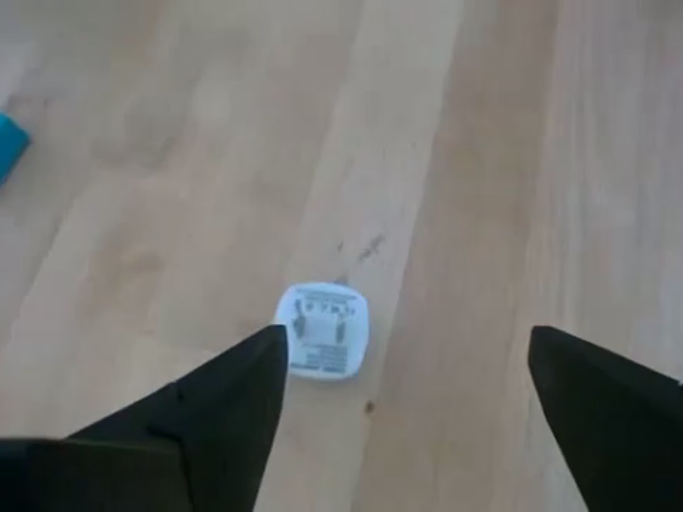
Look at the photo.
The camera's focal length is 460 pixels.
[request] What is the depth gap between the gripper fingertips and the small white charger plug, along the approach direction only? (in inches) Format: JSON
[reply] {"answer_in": 1.2}
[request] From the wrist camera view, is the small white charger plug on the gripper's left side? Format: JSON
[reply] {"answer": true}
